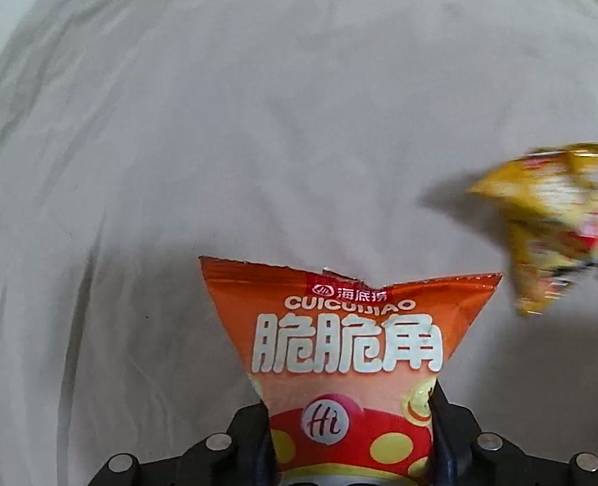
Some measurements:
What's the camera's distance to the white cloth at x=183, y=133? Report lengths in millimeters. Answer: 171mm.
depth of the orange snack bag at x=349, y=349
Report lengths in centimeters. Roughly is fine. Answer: About 8cm.
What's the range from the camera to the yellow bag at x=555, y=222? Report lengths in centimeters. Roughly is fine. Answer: Close to 11cm.
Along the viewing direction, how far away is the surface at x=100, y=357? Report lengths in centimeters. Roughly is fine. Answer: Around 16cm.
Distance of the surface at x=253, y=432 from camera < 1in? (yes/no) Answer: no
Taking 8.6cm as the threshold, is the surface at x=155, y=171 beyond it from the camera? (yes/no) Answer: yes
